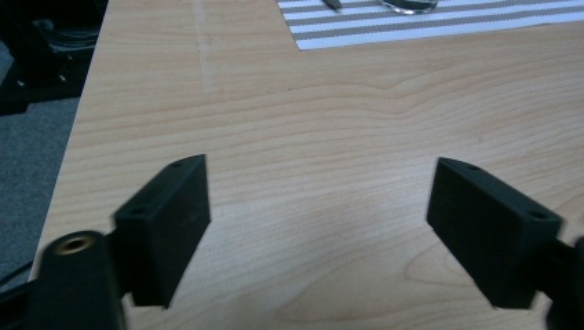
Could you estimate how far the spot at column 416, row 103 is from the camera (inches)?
7.8 in
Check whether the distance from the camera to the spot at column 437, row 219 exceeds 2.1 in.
yes
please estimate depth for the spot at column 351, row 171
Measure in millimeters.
163 mm
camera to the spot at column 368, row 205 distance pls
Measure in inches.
5.9 in
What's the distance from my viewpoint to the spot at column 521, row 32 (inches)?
10.2 in
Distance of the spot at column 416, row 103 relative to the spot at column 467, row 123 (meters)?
0.033 m
